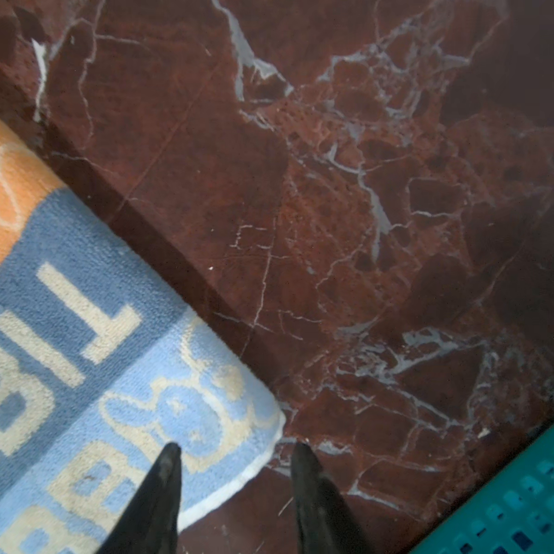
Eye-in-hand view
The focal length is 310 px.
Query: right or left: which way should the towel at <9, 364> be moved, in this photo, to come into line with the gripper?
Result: right
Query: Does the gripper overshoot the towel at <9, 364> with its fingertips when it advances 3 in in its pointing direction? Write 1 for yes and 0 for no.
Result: 1
